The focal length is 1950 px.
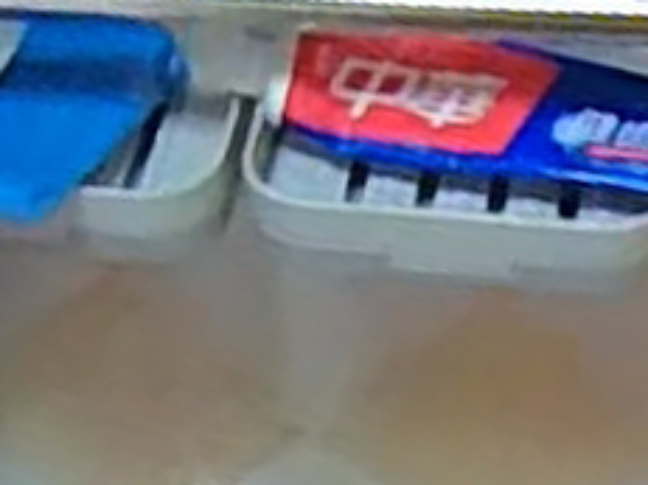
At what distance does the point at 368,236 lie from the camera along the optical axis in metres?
0.573

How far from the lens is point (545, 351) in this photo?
75.1 cm

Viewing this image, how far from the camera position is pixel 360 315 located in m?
0.735

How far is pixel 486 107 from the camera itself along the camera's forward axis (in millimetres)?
574

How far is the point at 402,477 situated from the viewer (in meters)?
0.787

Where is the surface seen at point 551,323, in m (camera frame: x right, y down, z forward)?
(0.087, 0.031, 0.743)

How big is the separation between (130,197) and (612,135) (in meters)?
0.144

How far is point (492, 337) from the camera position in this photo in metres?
0.747

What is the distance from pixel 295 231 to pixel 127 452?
27.4cm

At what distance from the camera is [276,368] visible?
0.752 metres

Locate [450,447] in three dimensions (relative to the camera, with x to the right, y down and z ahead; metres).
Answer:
(0.051, 0.082, 0.779)

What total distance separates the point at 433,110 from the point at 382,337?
18.4 cm

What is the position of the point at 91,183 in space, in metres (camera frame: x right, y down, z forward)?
(-0.068, -0.017, 0.579)

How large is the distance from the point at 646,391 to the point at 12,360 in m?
0.252

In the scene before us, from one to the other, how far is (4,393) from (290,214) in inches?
10.38

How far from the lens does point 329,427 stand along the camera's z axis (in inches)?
30.31

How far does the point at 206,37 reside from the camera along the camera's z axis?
2.066ft

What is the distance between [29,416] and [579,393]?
0.224 meters
